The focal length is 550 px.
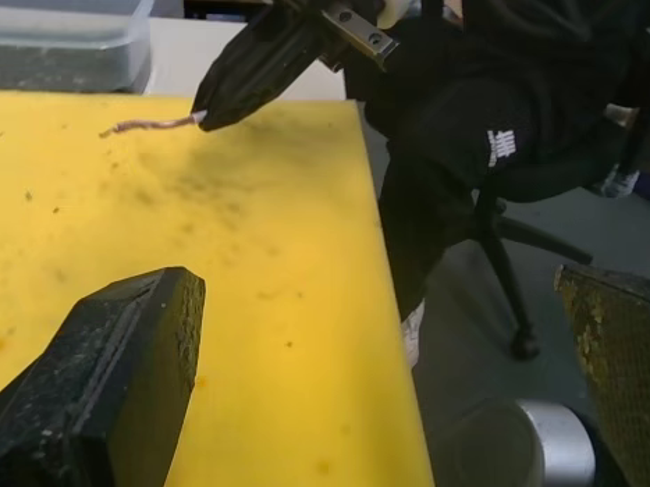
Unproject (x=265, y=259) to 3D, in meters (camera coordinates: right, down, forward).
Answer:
(-0.027, 0.007, 0.251)

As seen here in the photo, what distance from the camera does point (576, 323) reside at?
0.313 ft

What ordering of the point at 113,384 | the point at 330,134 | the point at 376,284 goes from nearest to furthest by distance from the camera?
the point at 113,384
the point at 376,284
the point at 330,134

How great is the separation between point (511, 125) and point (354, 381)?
2.528 ft

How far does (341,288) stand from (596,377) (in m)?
0.156

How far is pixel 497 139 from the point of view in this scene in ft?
2.861

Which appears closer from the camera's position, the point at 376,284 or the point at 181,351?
the point at 181,351

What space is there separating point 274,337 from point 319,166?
0.122 metres

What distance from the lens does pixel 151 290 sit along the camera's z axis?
81 millimetres

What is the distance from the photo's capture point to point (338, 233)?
0.266 m

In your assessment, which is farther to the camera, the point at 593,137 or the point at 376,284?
the point at 593,137

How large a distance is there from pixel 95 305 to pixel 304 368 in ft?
0.453

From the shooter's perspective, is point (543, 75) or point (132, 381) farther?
point (543, 75)

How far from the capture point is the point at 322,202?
28.3 cm

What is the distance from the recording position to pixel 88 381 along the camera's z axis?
0.062m

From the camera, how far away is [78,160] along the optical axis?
300 mm

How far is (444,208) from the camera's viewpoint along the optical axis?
0.897 meters

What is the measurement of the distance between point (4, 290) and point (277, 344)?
114mm

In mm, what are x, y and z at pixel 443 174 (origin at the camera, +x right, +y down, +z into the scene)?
(190, -110, 881)

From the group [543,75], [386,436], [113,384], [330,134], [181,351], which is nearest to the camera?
[113,384]

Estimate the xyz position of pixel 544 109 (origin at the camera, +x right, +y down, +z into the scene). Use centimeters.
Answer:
(35.7, -21.8, 88.7)

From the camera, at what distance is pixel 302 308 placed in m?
0.230

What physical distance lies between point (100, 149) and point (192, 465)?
0.667ft
